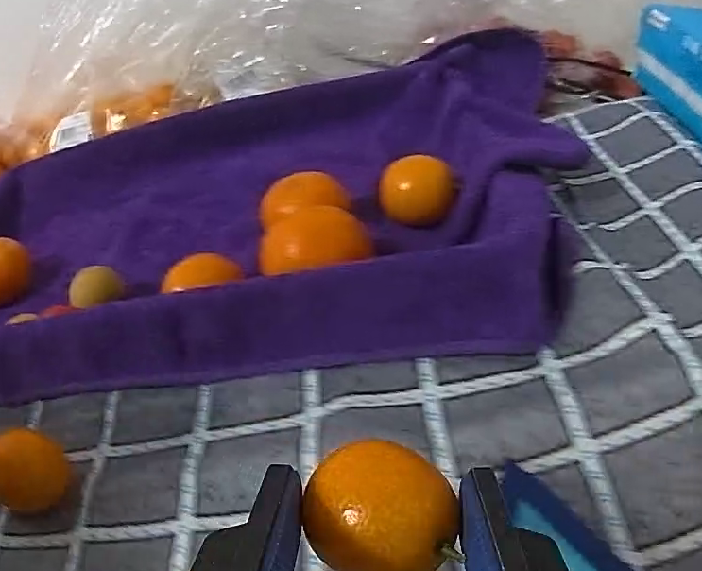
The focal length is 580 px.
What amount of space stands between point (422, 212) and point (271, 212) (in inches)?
2.62

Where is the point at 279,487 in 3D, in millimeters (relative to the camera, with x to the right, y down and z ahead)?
(-14, 38, 105)

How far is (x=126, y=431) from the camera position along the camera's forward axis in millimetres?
206

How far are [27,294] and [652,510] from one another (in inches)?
12.43

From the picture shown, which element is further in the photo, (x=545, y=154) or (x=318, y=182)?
(x=318, y=182)

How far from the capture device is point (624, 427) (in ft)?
0.515

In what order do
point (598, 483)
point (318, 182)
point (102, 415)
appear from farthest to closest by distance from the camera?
1. point (318, 182)
2. point (102, 415)
3. point (598, 483)

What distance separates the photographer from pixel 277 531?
93 mm

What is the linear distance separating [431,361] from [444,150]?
138 mm

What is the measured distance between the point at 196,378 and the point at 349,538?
0.135 metres

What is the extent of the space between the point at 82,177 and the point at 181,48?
135mm

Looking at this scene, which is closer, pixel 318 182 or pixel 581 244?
pixel 581 244

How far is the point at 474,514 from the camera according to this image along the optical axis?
0.098 metres

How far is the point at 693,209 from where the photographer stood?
0.733ft

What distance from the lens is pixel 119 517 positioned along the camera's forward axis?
0.570 ft

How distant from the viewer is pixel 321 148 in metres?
0.343

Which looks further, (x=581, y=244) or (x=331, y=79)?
(x=331, y=79)

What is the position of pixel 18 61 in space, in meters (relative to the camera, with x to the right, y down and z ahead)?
(-0.328, -0.226, 0.478)

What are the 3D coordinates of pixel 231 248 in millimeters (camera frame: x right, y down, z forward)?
(-59, -19, 282)

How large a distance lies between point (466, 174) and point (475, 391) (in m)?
0.107

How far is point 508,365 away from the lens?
19.3 cm

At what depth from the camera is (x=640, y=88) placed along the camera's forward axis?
35.1 centimetres

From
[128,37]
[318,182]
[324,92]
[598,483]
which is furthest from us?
[128,37]
